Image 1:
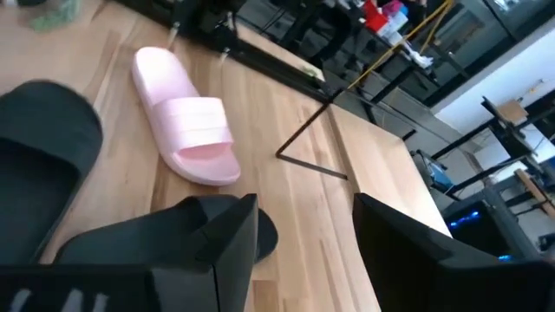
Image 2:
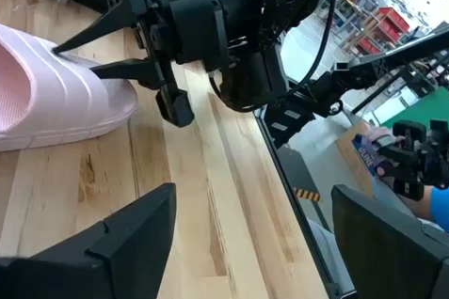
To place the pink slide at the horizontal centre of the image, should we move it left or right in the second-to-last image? right
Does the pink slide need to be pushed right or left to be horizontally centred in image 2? right
